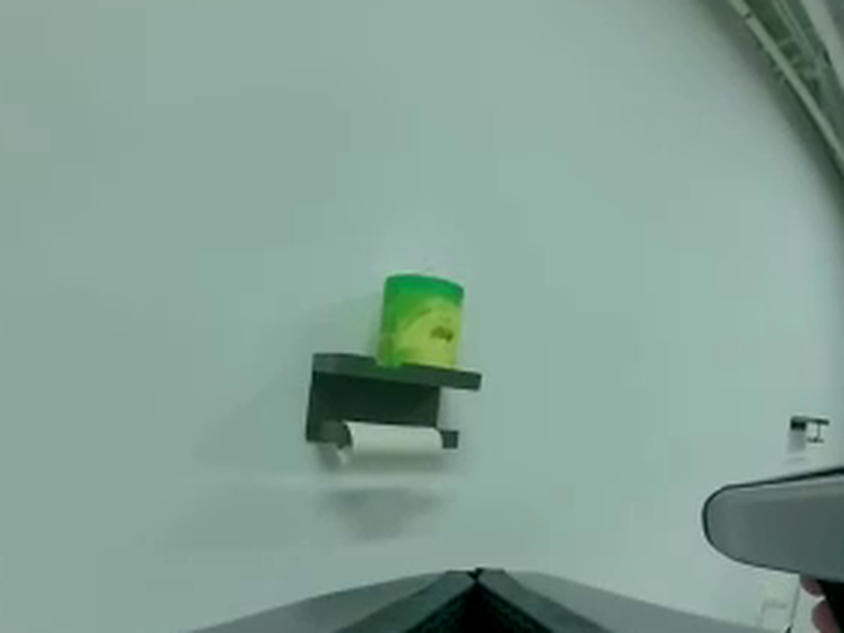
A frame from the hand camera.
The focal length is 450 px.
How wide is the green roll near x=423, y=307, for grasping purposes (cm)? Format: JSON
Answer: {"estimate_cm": 8.3}
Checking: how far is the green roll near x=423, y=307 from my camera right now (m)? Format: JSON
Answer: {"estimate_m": 0.469}
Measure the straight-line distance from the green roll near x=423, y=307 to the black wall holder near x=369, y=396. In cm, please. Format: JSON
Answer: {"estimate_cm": 13.4}
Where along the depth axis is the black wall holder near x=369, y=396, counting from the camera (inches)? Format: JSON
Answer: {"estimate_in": 20.5}
